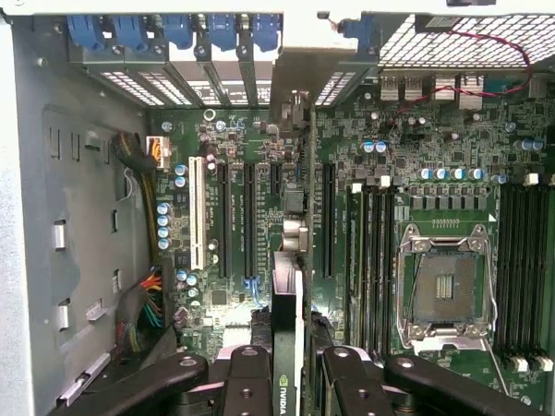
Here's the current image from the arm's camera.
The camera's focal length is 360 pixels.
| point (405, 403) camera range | 9.4 centimeters |
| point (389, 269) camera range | 29.1 centimeters |
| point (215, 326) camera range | 29.3 centimeters |
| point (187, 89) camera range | 22.9 centimeters |
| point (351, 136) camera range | 28.7 centimeters |
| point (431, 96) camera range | 26.5 centimeters |
